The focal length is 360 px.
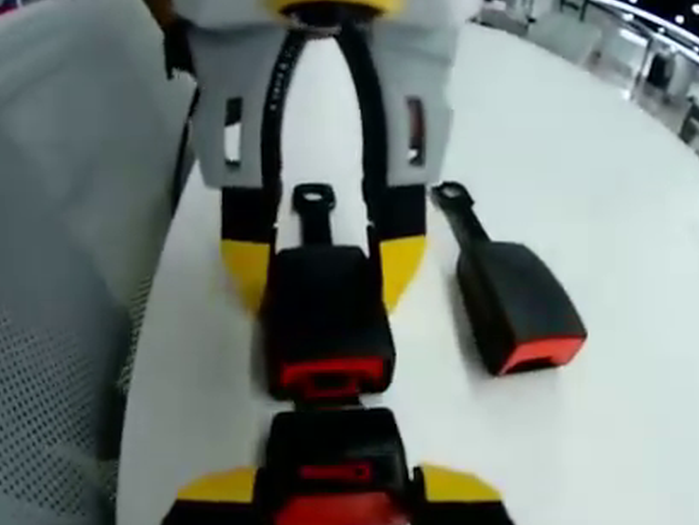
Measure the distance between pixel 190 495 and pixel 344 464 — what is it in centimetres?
5.3

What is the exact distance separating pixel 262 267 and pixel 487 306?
10.8cm

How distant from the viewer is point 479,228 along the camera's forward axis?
22.5 centimetres

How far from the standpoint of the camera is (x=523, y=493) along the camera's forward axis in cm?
12.3

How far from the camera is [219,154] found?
12.6 cm

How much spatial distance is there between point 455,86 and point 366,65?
1.449ft

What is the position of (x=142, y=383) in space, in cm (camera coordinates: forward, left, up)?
(14.5, 9.9, -5.6)

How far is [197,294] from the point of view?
0.607 feet

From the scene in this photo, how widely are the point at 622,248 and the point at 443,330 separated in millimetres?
214

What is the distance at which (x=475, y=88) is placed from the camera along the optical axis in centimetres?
49.7

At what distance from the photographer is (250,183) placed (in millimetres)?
134

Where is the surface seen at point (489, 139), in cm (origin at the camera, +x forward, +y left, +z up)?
(35.6, -15.1, 13.6)

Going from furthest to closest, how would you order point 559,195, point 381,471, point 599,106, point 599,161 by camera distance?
point 599,106 > point 599,161 > point 559,195 > point 381,471

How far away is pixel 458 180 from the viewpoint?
11.24 inches

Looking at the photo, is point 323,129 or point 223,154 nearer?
point 223,154

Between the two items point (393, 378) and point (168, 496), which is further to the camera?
point (393, 378)

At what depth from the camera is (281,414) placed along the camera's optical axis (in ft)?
0.41

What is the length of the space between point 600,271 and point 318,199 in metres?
0.22

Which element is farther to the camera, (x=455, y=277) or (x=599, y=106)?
(x=599, y=106)

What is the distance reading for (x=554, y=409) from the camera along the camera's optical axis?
15.2 cm

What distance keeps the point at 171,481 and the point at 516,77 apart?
2.646ft

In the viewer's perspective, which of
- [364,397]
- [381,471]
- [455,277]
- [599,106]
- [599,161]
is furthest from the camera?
[599,106]

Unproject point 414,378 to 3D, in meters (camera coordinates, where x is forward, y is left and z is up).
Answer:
(0.161, -0.031, -0.054)
